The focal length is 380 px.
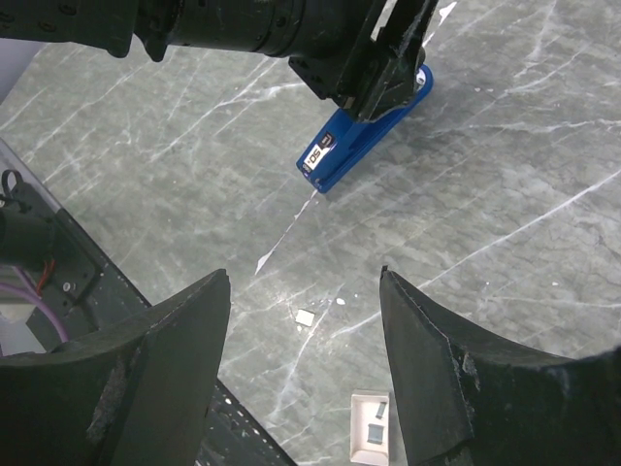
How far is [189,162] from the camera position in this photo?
428 millimetres

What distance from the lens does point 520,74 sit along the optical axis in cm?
33.1

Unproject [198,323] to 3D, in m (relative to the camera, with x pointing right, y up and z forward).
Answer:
(-0.034, -0.027, 0.110)

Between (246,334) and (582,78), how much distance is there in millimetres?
370

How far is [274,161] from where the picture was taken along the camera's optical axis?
1.289 ft

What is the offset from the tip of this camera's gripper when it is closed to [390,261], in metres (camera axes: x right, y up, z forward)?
(0.069, -0.008, 0.186)

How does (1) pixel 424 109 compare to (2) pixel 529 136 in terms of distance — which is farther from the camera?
(1) pixel 424 109

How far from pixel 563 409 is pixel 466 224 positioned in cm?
29.6

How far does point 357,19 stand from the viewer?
0.732 ft

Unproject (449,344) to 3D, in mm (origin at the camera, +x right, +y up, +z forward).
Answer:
(27, -23, 77)

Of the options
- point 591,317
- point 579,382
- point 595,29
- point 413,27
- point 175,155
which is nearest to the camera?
point 579,382

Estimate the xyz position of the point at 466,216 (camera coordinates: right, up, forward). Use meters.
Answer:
(0.126, 0.012, 0.322)

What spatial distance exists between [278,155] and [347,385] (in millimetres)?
230

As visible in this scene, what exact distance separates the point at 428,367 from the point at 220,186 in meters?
0.36

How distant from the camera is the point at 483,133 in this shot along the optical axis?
0.33 metres

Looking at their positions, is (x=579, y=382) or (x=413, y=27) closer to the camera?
(x=579, y=382)

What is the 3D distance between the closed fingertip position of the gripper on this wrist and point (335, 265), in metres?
0.20

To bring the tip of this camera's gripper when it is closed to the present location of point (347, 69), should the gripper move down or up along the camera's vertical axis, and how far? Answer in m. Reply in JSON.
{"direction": "up", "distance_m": 0.121}

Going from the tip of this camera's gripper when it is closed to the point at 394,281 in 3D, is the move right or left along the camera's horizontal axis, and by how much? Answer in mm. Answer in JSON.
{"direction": "right", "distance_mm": 31}

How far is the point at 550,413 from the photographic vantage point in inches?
1.76

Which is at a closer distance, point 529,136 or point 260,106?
point 529,136

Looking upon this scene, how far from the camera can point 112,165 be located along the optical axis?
0.47 meters

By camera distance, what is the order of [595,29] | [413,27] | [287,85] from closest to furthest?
[413,27] → [595,29] → [287,85]

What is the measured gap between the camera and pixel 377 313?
12.99 inches

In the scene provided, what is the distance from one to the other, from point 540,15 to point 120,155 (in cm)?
46.9

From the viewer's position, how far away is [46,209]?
47.9cm
